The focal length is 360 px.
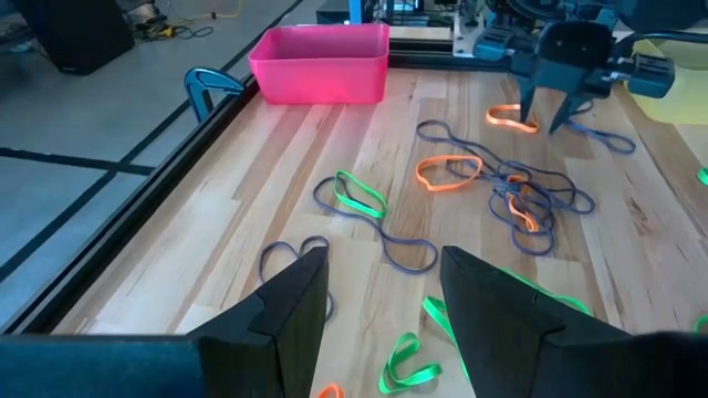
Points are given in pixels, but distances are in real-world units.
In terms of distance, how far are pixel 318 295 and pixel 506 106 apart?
450 millimetres

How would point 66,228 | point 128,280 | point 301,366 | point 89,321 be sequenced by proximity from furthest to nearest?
point 66,228 > point 128,280 > point 89,321 > point 301,366

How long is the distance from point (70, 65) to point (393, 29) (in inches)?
126.71

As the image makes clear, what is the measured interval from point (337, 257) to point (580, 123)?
342mm

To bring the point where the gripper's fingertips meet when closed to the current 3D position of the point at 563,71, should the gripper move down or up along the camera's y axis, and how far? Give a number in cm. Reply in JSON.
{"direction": "up", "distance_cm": 13.1}

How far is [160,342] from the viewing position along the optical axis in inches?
1.35

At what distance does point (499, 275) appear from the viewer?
83mm

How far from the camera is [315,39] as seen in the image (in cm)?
53.9

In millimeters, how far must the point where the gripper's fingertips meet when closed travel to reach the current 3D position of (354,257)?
200

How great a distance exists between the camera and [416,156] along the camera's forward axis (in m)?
0.402

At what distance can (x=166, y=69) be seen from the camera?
9.191 feet

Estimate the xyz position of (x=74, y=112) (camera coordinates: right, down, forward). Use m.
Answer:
(-1.880, -0.600, 2.366)

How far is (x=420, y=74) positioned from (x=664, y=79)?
0.302 meters

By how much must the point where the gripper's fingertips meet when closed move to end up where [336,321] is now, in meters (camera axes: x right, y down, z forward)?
(-0.025, 0.069, 0.156)

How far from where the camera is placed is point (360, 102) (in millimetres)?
489

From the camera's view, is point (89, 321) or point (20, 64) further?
point (20, 64)

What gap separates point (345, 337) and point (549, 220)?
20.9cm

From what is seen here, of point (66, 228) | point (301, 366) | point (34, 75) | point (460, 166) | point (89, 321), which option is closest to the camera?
point (301, 366)

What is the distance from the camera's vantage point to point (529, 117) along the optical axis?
44.4 centimetres

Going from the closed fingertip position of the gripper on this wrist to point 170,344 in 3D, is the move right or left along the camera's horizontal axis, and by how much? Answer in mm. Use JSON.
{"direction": "left", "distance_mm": 28}

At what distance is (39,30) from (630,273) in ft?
12.104

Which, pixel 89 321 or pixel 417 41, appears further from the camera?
pixel 417 41

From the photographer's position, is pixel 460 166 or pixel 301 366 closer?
pixel 301 366

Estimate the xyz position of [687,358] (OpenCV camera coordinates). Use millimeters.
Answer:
(34, 16, 36)

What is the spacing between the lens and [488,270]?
8.6 cm

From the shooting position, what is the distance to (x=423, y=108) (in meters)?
0.474

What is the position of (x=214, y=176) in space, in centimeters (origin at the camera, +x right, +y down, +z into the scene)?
(-15.8, -2.9, 39.7)
